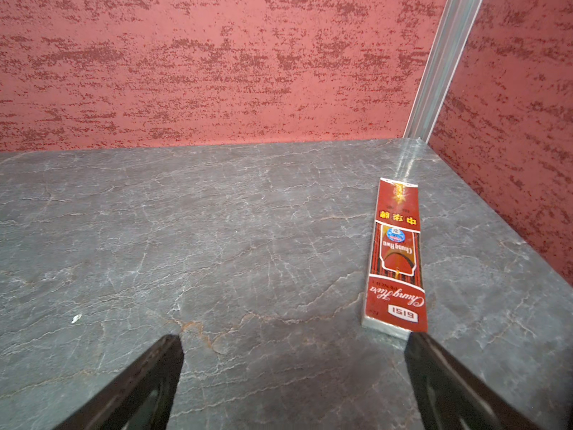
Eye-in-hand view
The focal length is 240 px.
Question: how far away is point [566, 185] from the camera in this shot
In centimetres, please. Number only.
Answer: 24.6

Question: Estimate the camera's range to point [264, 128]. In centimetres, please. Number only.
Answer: 44.2

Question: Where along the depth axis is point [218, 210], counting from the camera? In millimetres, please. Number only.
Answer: 300

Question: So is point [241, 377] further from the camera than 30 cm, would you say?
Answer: No.

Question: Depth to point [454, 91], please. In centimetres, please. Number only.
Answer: 38.1

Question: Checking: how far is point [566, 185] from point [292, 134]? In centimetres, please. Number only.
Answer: 36.8

